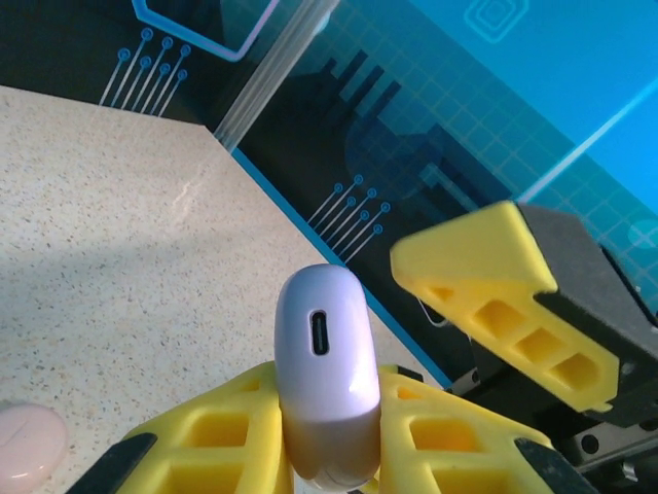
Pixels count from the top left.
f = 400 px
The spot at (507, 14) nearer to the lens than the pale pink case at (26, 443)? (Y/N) N
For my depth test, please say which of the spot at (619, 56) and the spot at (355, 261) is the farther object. spot at (355, 261)
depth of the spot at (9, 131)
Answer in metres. 0.427
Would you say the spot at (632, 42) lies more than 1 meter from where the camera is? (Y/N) N
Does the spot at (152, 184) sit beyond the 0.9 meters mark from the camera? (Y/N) N
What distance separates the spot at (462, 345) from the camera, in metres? 0.706
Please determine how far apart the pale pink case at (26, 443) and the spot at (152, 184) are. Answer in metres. 0.366
